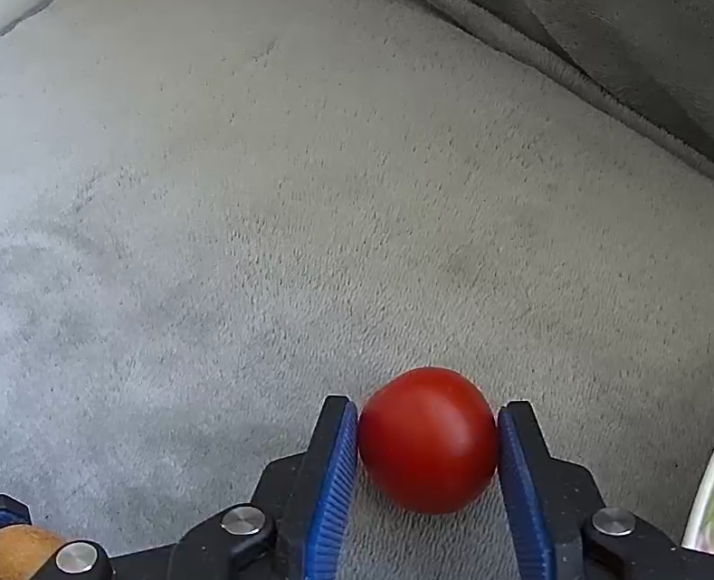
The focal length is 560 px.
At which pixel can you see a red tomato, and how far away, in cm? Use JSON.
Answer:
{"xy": [429, 439], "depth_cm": 11.3}

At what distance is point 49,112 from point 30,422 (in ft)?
0.470

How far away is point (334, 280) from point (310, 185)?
3.8 cm

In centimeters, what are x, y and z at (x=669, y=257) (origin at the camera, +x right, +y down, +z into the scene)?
(10.1, -1.0, 16.0)

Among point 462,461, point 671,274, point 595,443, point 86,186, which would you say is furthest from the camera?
point 86,186

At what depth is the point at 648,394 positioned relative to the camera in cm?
13.7

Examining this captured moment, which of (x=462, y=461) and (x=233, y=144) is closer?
(x=462, y=461)

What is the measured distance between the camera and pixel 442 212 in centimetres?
17.4

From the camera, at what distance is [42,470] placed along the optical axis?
5.34 inches

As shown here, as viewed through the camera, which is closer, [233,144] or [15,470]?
[15,470]

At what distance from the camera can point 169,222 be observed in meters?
0.178

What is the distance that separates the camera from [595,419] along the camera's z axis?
5.34 inches

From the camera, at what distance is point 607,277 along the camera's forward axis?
0.519 ft

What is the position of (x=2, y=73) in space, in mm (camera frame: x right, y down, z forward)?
(-194, -112, 239)

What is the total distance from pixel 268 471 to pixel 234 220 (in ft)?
0.324

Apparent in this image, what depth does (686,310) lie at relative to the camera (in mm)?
150

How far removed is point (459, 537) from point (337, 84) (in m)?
0.167

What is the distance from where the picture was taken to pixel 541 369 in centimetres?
14.4
